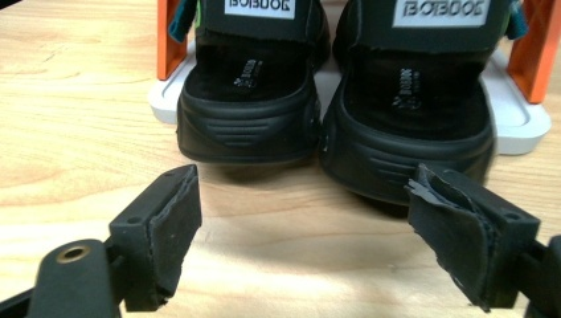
Q: What is the depth value of the spot at pixel 188,223, in meters?
A: 0.085
Q: What's the depth to the spot at pixel 323,199, in meters?
A: 0.143
Q: How far off is the spot at pixel 31,15 from whoever took this picture, in meters?
A: 0.341
Q: Distance of the spot at pixel 254,168 from camera < 0.1 m?
A: No.
Q: From where this photo was taken, how far away is the spot at pixel 433,101, in meters?
A: 0.127
Q: How far into the scene is the spot at pixel 19,119, counting from the camera, in meters?
A: 0.198
